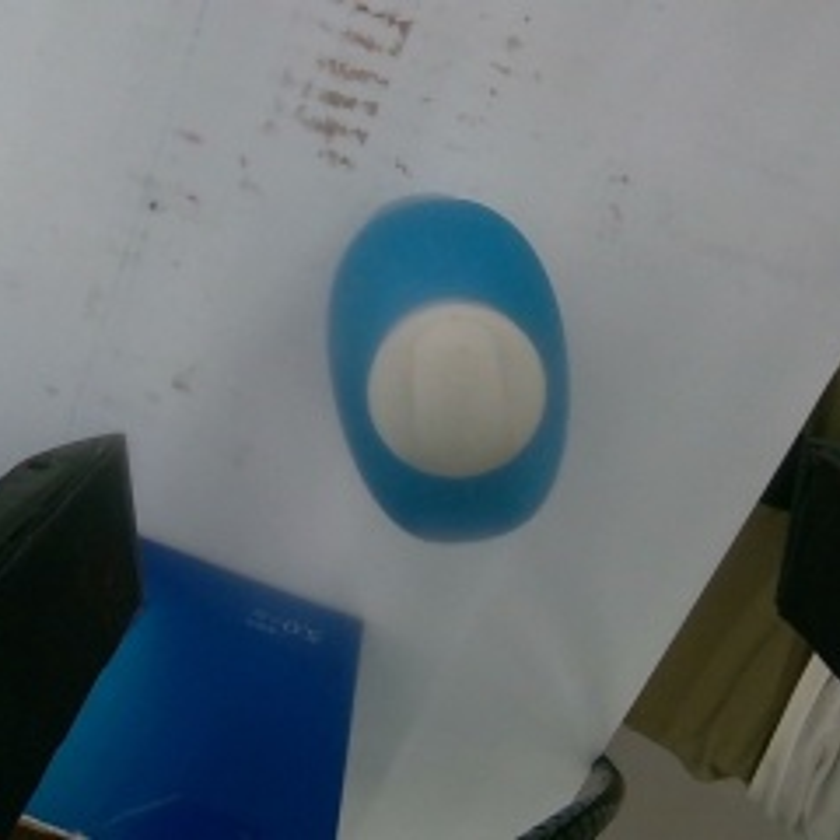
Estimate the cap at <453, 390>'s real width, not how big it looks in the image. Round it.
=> ~3 cm
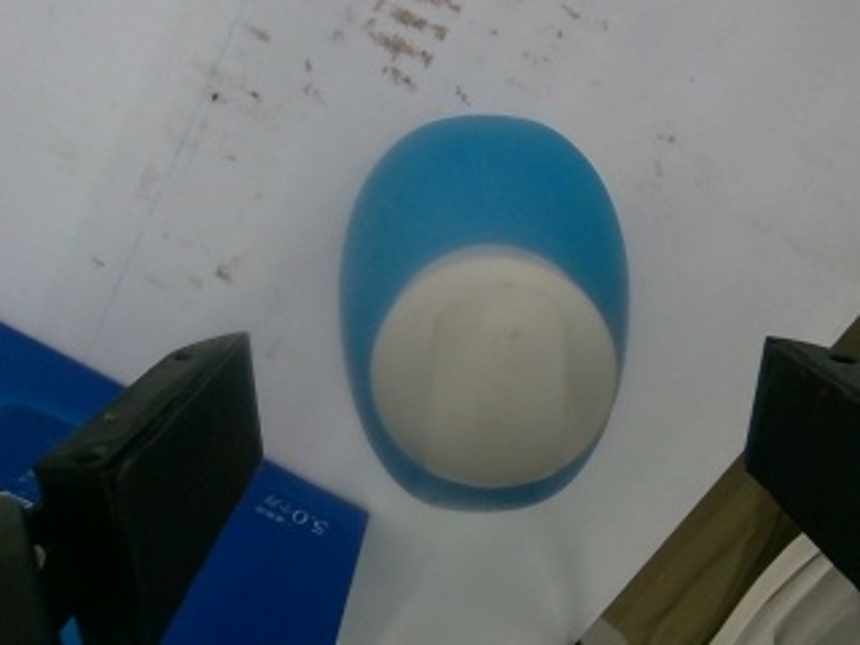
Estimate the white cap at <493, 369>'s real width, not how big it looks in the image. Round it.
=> ~3 cm
